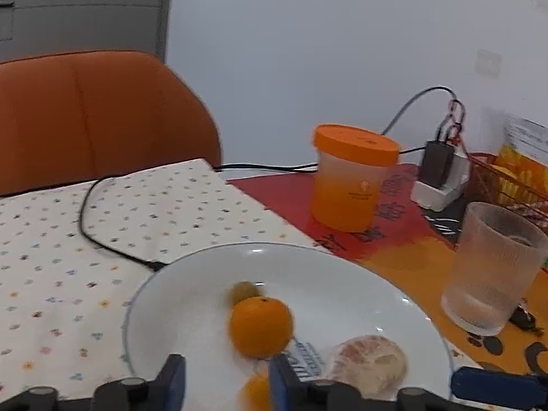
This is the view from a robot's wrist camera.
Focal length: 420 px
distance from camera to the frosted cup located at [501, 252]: 28.1 cm
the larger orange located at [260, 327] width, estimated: 4.2 cm
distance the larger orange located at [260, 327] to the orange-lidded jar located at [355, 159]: 24.3 cm
